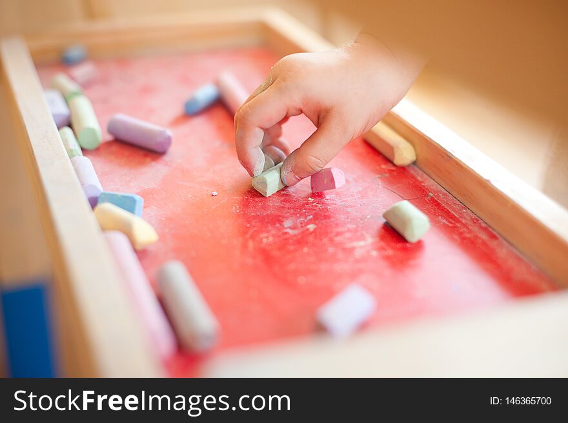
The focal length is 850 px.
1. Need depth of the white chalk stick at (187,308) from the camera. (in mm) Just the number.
468
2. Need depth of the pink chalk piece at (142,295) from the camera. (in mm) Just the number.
480
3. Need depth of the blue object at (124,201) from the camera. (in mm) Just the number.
567
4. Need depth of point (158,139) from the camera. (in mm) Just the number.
665
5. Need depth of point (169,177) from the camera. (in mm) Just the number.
634
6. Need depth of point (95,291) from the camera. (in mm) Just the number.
459
